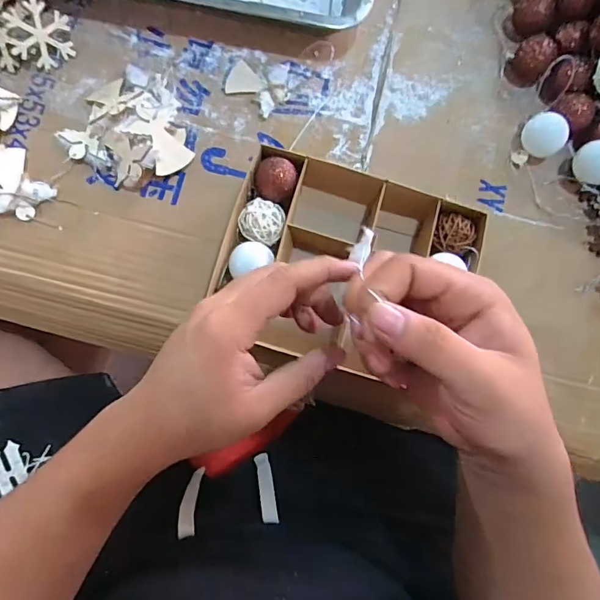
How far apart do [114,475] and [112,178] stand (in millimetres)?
265

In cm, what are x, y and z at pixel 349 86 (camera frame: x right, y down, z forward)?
(4.9, -20.9, 43.5)

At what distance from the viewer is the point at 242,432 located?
25.1cm

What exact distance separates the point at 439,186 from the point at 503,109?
111 mm

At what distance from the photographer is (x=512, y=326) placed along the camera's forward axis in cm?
21.8

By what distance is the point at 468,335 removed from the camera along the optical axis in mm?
218

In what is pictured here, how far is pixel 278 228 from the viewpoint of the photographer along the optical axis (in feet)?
1.230

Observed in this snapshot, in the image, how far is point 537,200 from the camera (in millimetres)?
436

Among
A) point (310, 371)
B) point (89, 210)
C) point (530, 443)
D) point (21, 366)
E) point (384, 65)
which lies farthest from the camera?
point (21, 366)

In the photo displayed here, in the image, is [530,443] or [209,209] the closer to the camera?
[530,443]

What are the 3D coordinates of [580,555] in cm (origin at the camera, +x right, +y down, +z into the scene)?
(19.1, 17.4, 30.3)

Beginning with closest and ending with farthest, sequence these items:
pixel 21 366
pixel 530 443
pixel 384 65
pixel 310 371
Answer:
pixel 530 443 → pixel 310 371 → pixel 384 65 → pixel 21 366

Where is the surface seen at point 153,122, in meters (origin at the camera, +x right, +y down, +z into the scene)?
(-0.126, -0.153, 0.384)

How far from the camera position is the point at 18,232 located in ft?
1.263

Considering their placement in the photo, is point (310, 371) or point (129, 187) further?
point (129, 187)

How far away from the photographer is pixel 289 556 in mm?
381

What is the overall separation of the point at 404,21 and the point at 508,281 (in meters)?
0.283

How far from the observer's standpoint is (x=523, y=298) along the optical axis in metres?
0.417

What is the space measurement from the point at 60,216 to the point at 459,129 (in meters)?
0.381

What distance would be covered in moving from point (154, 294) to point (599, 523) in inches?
54.60

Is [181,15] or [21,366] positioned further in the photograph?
[21,366]

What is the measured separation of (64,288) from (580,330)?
0.458 meters

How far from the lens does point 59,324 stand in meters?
0.390
